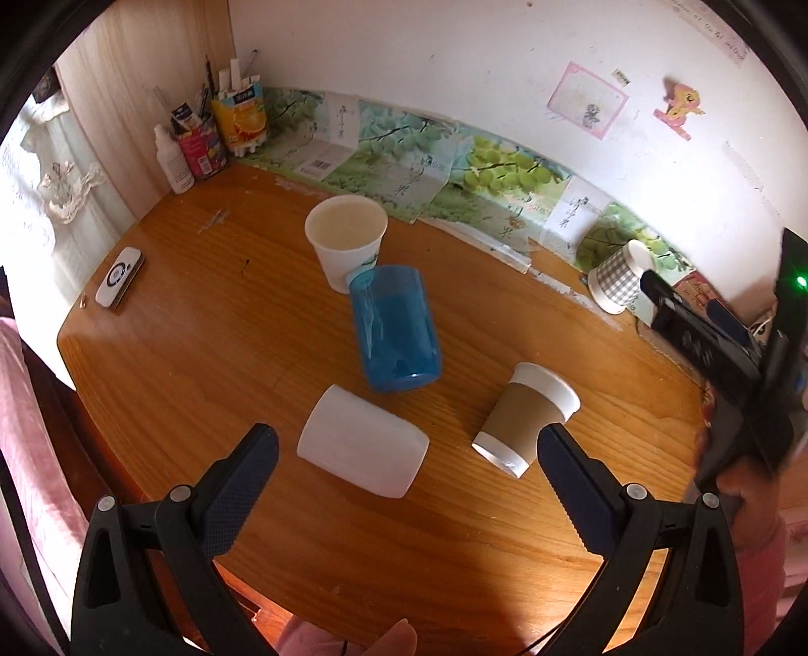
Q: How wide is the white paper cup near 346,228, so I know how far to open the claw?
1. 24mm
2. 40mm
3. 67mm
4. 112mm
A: 3.
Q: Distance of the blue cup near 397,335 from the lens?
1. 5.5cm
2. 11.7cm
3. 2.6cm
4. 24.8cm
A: 4.
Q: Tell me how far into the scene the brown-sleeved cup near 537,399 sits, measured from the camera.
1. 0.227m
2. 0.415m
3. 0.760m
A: 1.
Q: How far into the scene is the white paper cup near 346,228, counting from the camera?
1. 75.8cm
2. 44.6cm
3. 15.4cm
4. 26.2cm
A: 4.
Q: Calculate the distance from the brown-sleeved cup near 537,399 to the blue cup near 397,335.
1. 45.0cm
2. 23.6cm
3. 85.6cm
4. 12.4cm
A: 4.
